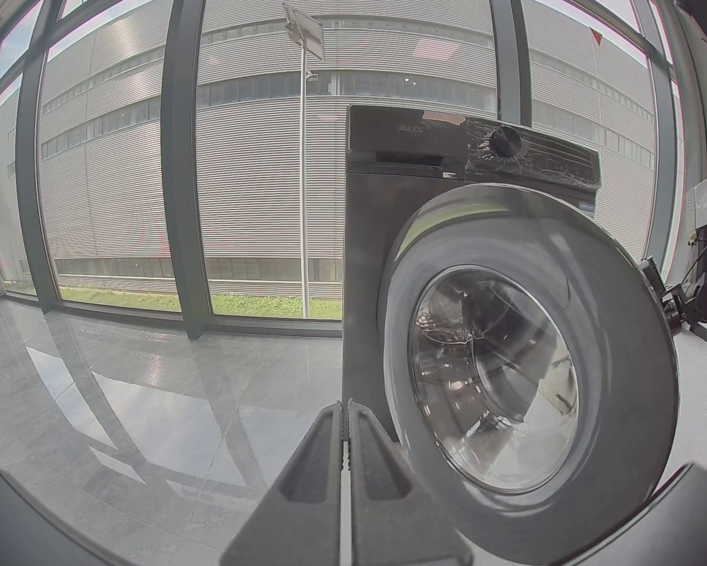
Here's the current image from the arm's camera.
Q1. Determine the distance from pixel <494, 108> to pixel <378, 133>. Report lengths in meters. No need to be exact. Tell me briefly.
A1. About 0.97 metres.

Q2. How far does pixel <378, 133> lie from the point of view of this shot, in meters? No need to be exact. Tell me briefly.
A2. It's roughly 0.38 metres from the lens.

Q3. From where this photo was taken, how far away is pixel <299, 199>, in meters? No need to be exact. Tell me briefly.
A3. It's about 1.04 metres away.

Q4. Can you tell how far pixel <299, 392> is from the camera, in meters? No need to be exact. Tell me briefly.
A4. 0.85 metres.

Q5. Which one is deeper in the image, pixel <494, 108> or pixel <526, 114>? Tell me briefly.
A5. Pixel <494, 108>, I'd say.

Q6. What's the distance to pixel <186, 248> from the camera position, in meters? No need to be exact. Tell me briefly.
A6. Close to 0.97 metres.

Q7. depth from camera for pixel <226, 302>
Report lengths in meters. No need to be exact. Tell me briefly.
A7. That's 1.20 metres.

